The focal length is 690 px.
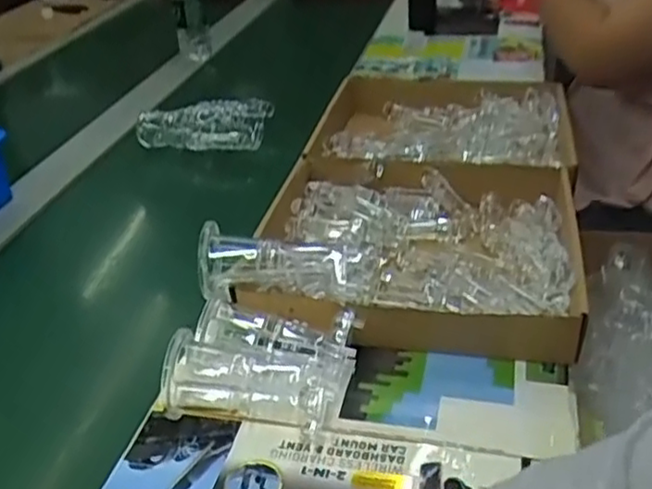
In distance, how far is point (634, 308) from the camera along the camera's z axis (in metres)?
0.81

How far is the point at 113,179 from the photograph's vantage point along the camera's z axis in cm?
110.1

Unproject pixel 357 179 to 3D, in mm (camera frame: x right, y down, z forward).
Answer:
(38, -80, 848)

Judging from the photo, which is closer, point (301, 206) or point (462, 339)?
point (462, 339)

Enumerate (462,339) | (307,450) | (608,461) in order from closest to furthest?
(608,461) → (307,450) → (462,339)

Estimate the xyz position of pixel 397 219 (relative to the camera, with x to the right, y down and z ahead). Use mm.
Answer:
(77, -27, 744)

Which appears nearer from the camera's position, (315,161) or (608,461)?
(608,461)

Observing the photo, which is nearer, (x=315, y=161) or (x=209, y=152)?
(x=315, y=161)

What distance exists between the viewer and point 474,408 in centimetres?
54.4

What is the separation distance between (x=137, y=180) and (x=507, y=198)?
0.59 m

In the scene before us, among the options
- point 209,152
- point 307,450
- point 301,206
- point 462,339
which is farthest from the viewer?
point 209,152

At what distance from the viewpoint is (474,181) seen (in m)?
0.80

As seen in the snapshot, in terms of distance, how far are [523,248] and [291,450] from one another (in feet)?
0.98

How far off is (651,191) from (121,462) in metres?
0.79

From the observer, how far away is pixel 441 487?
493 mm

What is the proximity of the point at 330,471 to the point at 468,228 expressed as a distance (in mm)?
332

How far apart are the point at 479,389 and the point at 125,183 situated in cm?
72.5

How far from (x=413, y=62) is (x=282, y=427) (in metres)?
0.86

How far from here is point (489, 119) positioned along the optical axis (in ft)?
3.09

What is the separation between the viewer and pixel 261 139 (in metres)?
1.07

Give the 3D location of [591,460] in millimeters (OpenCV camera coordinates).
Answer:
(100, 82, 261)

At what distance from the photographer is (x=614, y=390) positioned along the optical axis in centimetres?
77.8

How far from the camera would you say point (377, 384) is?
1.900 feet
